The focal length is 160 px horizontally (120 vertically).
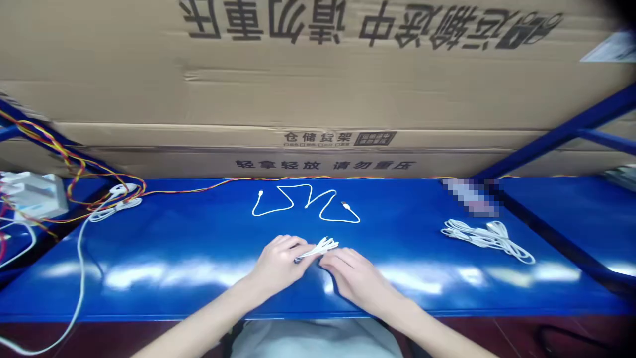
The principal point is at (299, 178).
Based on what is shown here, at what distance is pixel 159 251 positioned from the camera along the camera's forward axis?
34.0cm

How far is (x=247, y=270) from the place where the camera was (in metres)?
0.311

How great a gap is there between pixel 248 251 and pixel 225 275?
0.062 m

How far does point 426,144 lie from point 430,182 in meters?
0.210

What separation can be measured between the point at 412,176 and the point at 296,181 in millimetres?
370

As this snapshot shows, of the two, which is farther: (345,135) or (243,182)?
(243,182)

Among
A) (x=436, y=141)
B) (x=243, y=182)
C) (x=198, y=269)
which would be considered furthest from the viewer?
(x=243, y=182)

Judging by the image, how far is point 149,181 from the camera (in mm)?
490

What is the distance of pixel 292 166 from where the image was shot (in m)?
0.443

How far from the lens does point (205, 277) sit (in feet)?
0.976

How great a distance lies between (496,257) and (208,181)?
0.757 metres

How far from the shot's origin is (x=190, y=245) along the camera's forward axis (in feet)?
1.137

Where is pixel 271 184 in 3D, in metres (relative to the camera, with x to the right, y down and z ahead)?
(-0.084, 0.026, 0.475)

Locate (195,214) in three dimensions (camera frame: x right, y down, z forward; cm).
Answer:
(-26.3, 11.9, 39.9)

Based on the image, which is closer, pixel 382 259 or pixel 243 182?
pixel 382 259

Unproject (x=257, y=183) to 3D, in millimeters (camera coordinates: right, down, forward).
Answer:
(-131, 21, 482)

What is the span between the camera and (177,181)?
1.628 ft

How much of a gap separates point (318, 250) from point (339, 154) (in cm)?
28.9

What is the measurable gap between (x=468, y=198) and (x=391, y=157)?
0.929 ft

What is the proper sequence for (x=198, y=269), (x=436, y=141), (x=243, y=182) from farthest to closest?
(x=243, y=182)
(x=436, y=141)
(x=198, y=269)

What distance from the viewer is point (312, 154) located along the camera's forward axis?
391mm

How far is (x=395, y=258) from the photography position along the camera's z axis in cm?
33.1

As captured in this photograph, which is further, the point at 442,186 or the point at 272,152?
the point at 442,186
